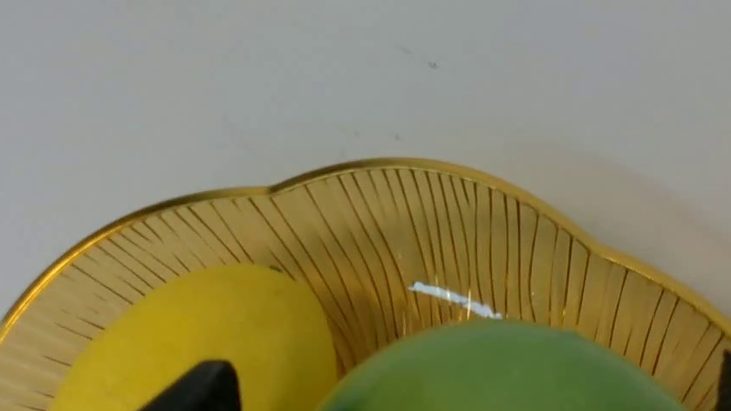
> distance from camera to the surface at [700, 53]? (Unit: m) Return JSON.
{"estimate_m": 0.233}
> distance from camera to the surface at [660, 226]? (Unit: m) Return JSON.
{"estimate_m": 0.213}
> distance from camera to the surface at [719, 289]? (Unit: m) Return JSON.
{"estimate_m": 0.204}
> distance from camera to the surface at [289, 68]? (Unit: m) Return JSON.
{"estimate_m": 0.252}
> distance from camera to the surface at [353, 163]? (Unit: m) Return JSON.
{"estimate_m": 0.232}
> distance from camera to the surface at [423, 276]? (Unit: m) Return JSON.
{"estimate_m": 0.214}
